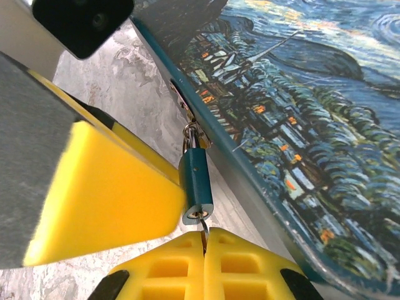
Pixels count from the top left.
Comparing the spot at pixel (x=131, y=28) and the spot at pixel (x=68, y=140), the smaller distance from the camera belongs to the spot at pixel (x=68, y=140).
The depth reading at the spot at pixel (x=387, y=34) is 3.5 inches.
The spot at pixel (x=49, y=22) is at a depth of 4.2 inches.
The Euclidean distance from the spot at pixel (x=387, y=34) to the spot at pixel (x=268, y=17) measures 1.9 inches.
